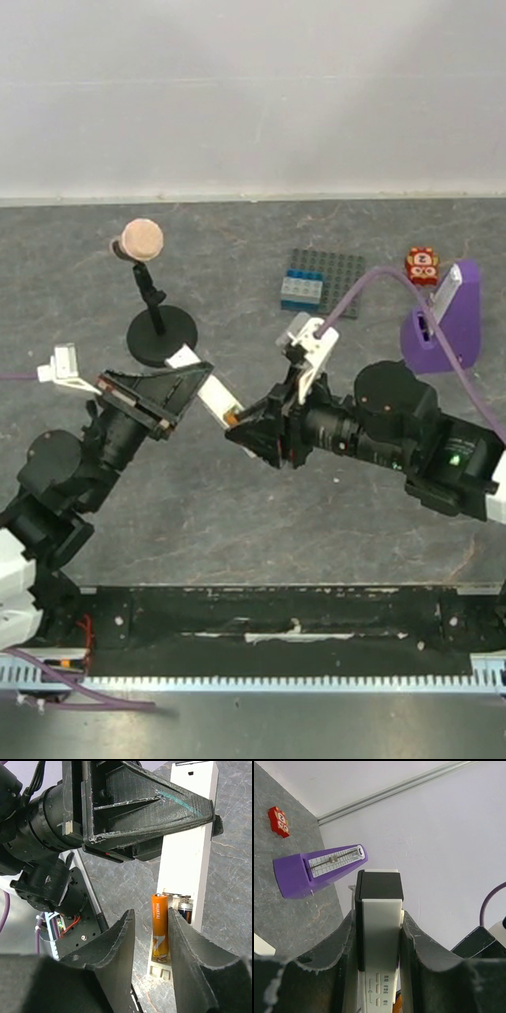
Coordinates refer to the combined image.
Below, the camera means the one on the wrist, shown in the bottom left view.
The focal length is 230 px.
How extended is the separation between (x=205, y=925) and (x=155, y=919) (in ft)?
0.826

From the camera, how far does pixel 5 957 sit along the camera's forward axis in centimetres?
3.7

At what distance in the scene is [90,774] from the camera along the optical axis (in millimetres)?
168

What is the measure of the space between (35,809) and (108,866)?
0.320 meters

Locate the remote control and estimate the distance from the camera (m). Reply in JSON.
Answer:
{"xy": [189, 850], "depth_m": 0.145}

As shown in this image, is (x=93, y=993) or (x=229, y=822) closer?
(x=93, y=993)

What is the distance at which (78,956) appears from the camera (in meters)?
0.077

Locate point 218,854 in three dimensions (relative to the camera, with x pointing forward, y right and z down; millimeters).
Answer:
(417, 178, -62)

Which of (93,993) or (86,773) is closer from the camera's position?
(93,993)

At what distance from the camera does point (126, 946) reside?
0.096 m

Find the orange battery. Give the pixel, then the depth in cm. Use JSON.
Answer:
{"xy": [159, 927], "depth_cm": 14.9}

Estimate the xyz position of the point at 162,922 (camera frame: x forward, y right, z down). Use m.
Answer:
(0.148, 0.024, 0.023)

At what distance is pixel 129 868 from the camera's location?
1.635 ft

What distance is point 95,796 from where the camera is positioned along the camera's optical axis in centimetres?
16.8

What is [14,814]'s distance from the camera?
0.221m

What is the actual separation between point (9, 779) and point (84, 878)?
34.7 centimetres

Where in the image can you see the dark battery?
[186, 912]

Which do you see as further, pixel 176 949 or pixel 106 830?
pixel 106 830

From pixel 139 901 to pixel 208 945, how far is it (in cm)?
36.6

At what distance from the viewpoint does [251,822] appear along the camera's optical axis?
415mm
